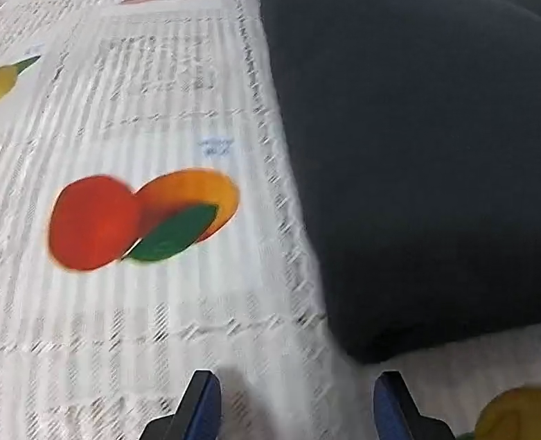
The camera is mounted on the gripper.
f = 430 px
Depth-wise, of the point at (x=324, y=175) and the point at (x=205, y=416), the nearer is the point at (x=205, y=416).
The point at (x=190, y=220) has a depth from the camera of 17.0 cm.
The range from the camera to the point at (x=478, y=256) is 11.7 cm.
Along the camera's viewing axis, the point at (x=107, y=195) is 17.8 cm out.
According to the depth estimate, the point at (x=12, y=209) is 17.0 cm from the camera.
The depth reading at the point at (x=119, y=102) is 22.2 cm.
